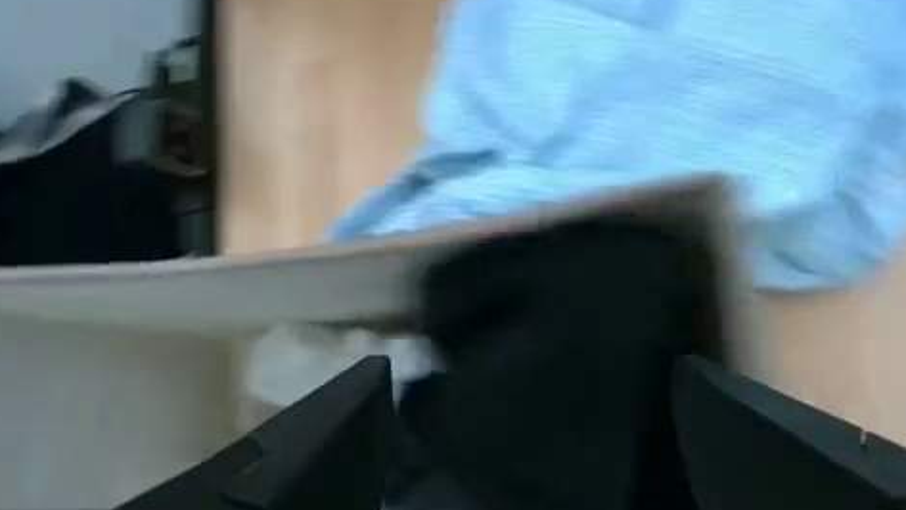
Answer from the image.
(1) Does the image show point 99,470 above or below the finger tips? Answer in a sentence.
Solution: Point 99,470 appears below the finger tips in the image.
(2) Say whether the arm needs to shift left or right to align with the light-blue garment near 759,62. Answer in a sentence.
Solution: Horizontally, the light-blue garment near 759,62 is offset from the gripper to the right.
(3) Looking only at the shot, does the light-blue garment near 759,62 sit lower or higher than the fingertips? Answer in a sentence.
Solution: The light-blue garment near 759,62 is higher in the shot.
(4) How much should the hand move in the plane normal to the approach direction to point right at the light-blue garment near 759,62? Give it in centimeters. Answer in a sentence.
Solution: It's 15 centimeters right and 5 centimeters up in the gripper's frame.
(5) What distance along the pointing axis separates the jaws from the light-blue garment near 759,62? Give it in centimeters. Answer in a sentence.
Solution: The remaining forward travel before the fingers are even with the light-blue garment near 759,62 is 26 centimeters.
